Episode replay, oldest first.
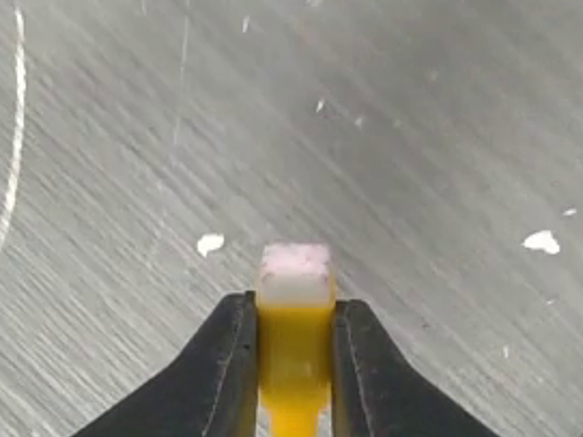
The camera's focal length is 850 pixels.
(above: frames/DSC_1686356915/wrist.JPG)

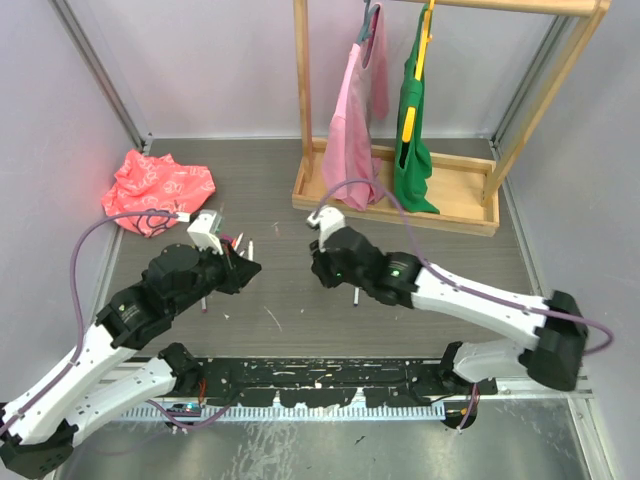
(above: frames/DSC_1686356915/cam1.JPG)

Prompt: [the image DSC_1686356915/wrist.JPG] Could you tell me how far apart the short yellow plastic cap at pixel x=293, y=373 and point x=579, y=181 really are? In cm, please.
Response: 15.8

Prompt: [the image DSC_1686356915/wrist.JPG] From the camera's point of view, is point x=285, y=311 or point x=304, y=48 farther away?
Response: point x=304, y=48

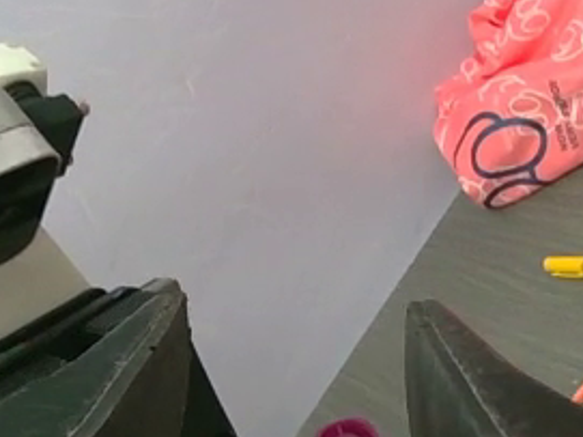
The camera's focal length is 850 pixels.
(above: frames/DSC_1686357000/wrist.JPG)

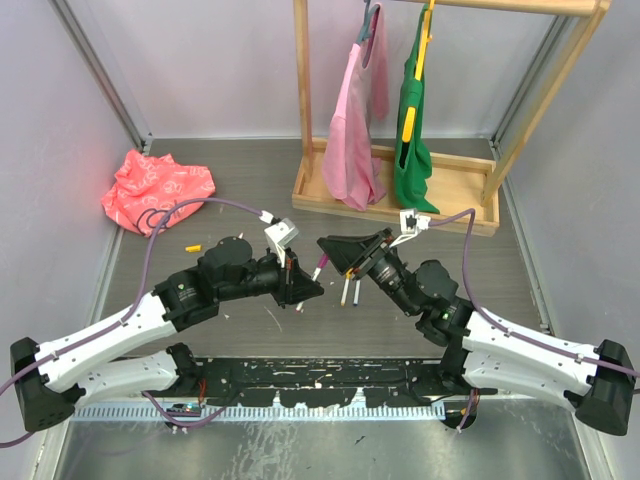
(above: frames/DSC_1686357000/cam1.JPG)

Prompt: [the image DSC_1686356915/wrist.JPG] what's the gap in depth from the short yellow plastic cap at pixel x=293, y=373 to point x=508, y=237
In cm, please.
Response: 12.9

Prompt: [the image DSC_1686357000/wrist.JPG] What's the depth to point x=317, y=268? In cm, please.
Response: 83.2

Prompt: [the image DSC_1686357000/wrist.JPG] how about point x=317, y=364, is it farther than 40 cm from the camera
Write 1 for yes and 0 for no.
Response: 1

